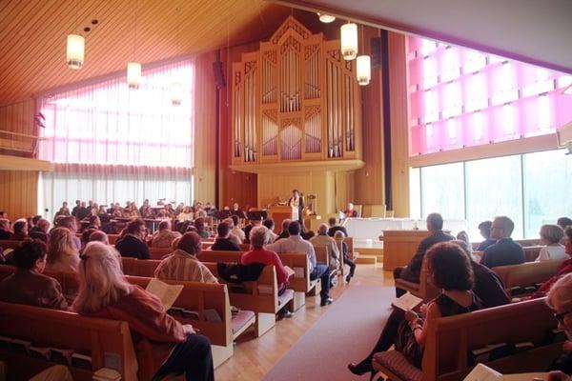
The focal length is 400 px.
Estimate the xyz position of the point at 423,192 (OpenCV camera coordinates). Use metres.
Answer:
(3.91, 0.07, 11.45)

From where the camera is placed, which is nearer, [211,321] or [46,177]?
[211,321]

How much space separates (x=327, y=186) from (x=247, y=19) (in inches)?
228

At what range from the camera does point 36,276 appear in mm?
2529

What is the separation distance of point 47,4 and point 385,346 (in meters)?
9.16

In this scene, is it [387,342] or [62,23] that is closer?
[387,342]

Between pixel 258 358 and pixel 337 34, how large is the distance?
466 inches

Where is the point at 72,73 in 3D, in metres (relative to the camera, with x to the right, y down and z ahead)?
(-6.11, -3.35, 11.56)

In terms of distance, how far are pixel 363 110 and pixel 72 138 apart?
9.10 meters

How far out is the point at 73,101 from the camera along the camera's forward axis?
12.6 m

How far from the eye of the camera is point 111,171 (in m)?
12.9

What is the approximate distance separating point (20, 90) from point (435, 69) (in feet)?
37.6

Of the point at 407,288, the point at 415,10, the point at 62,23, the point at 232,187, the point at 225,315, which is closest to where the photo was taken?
the point at 415,10

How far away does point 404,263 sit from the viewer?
7.06 m

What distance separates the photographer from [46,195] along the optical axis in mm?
12266

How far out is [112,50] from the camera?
1102cm

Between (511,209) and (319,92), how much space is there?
5920 mm

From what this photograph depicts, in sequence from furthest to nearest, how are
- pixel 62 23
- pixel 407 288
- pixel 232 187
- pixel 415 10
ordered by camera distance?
1. pixel 232 187
2. pixel 62 23
3. pixel 407 288
4. pixel 415 10

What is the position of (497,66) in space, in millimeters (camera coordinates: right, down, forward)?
(4687, -2761, 8945)

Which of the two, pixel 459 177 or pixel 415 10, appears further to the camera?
pixel 459 177

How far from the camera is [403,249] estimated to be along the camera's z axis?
7.05 m

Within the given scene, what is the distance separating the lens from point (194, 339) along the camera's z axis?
2.28m

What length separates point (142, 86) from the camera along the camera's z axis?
13.4 metres
